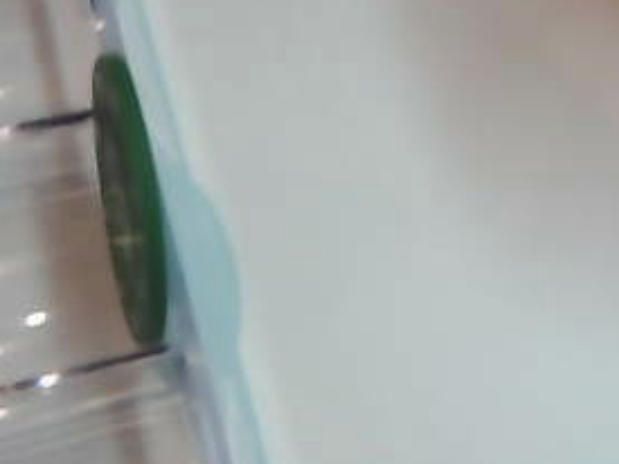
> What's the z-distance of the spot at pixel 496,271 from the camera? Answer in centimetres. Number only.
16.0
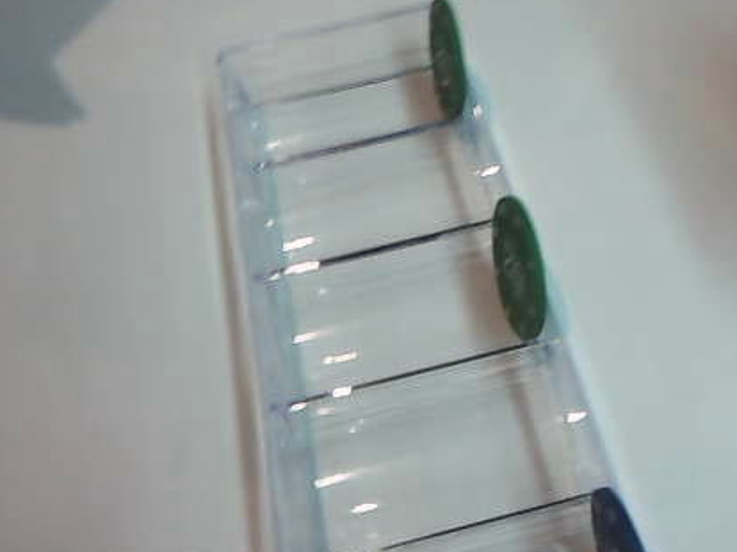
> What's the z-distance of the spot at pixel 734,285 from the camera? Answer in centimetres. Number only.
21.9
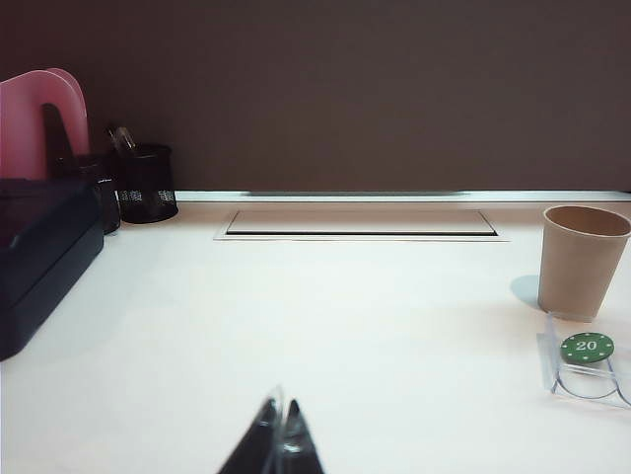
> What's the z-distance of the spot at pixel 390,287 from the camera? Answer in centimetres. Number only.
48.4
